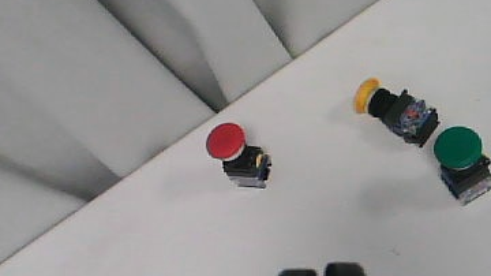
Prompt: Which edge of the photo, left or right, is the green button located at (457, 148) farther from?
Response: left

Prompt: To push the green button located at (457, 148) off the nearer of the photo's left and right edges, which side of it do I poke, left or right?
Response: left

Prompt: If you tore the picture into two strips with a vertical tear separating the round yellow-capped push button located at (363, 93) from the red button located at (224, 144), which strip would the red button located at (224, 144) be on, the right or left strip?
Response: left

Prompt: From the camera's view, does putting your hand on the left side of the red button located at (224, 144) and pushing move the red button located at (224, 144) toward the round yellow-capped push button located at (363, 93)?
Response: yes

